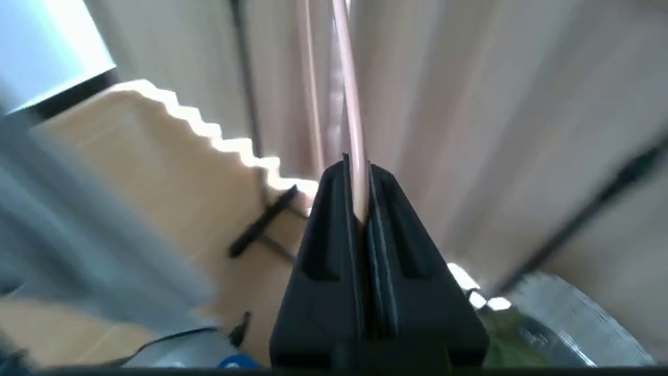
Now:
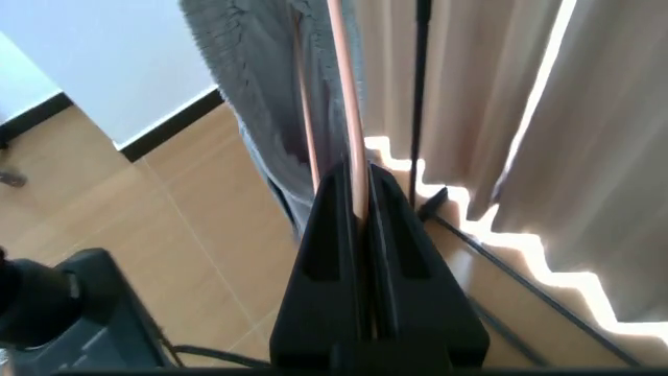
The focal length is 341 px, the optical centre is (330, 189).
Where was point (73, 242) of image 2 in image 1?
out of view
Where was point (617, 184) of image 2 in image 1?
[406, 160]
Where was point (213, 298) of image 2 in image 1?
[57, 315]
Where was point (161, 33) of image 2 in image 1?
out of view
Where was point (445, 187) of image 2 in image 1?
[298, 181]
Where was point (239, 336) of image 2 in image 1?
[90, 349]
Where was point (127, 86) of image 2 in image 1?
out of view
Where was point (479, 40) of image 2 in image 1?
[294, 47]
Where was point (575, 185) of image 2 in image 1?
[383, 165]
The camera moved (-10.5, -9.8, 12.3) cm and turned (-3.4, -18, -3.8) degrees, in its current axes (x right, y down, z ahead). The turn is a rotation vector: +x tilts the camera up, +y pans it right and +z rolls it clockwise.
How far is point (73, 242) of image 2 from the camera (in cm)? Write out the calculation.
In image 1: out of view, so can't triangulate
Depth ≈ 143.6 cm
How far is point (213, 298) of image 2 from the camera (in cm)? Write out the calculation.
In image 1: (57, 315)
Lens distortion: small
Corrected for the turn = (57, 315) rotated by (3.4, 18, 3.8) degrees = (199, 262)
Shift in y = 262 - 298 = -36 px
Pixels from centre = 262 - 189 = 73 px
Depth = (focal length × move down - pixels from centre × move ahead) / shift = (341 × (-9.8) - 73 × 12.3) / (-36) = (-3341.8 - 897.9) / (-36) = -4239.7 / (-36) = 117.8 cm
